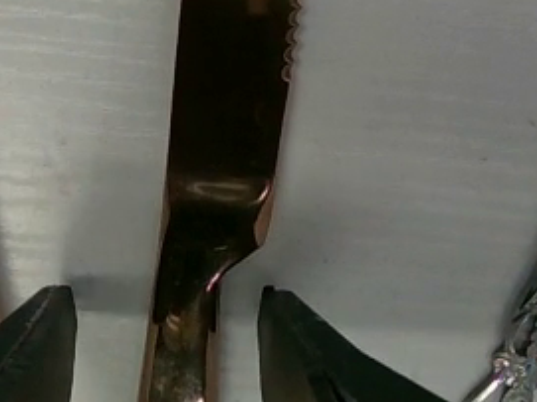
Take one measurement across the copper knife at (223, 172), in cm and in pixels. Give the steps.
Physical size ≈ 1.8 cm
Edge pixels: (167, 167), (271, 178)
Apparent size = √((271 − 167)² + (178 − 167)²) = 105 px
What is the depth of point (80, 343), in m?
0.157
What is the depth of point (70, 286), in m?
0.152
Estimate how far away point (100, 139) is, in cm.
13.9
